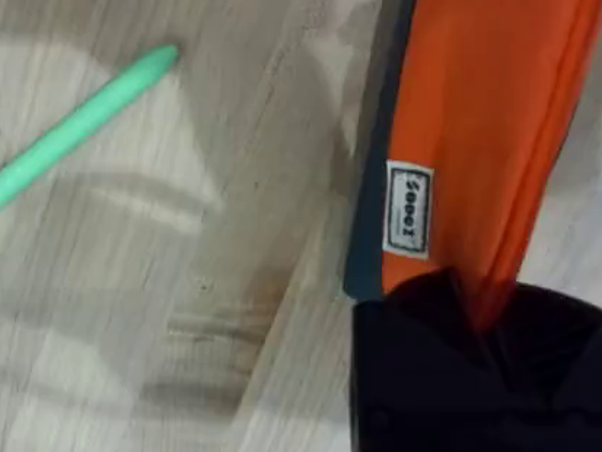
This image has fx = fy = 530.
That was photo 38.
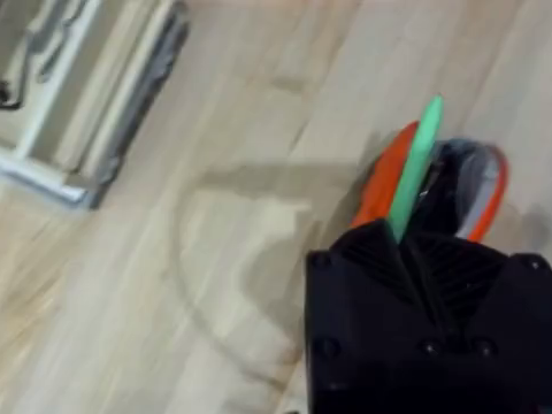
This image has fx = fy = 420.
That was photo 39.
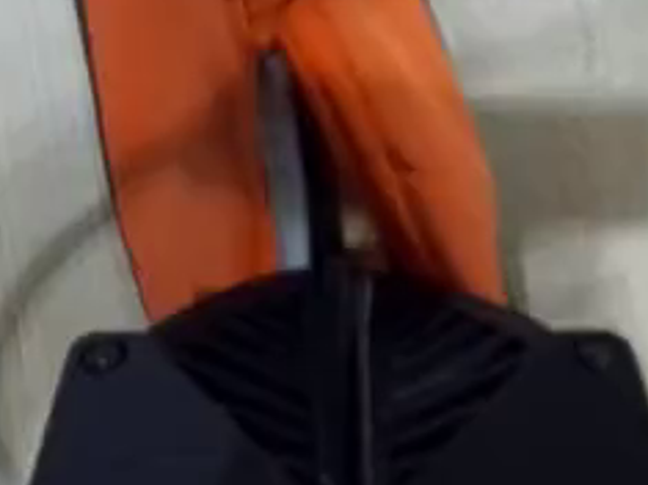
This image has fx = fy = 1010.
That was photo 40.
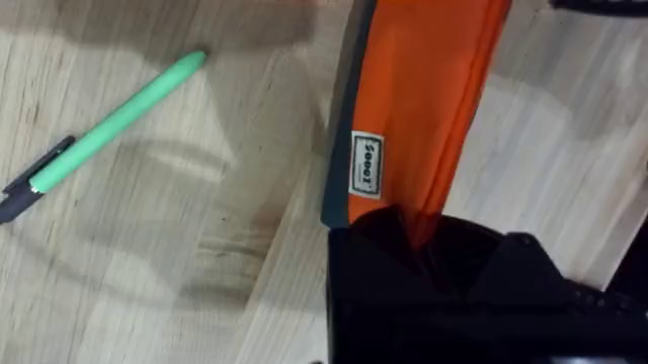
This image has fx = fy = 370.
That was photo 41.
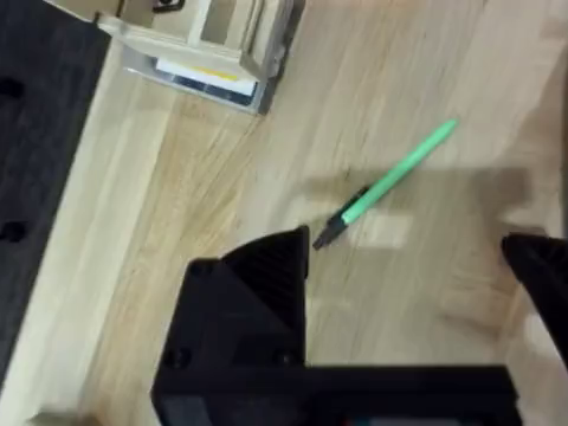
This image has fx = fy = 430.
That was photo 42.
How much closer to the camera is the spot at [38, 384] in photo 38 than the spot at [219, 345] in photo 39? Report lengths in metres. 0.148
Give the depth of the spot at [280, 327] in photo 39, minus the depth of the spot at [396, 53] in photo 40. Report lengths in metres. 0.193
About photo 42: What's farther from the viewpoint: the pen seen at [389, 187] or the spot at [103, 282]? spot at [103, 282]
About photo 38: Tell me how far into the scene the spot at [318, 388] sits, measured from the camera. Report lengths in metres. 0.268
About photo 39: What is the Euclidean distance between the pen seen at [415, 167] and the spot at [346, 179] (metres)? 0.189
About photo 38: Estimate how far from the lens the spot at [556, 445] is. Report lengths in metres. 0.101
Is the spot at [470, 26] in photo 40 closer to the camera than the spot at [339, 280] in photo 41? nope
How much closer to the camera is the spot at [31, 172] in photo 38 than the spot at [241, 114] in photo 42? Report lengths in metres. 0.176
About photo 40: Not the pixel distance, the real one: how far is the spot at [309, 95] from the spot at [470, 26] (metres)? 0.096
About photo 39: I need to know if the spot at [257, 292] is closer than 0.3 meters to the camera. nope
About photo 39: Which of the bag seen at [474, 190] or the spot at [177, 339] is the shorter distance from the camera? bag seen at [474, 190]
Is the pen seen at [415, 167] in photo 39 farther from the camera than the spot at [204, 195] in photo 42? nope
